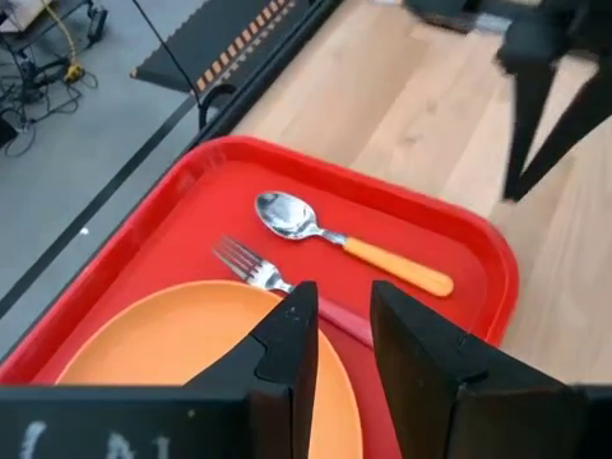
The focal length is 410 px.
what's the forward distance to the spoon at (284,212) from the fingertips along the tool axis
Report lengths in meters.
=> Looks like 0.285 meters.
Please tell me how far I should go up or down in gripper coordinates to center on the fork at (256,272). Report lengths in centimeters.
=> In the gripper's own frame, the vertical correction needed to align with the fork at (256,272) is 10.8 centimeters down.
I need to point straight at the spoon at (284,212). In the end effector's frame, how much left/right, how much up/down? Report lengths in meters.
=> Aligning the claw with the spoon at (284,212) in the end effector's frame takes 0.032 meters to the left and 0.061 meters down.
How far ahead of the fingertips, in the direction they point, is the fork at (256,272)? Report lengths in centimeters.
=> I'd say 25.0 centimeters.
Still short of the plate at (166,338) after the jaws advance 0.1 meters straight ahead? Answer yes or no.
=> Yes.
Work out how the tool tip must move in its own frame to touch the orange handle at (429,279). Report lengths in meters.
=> Move 0.090 meters to the right, 0.097 meters down and 0.212 meters forward.
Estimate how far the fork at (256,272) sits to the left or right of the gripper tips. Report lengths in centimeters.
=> 5.7 centimeters to the left, approximately.
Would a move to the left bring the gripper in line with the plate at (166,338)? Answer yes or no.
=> Yes.
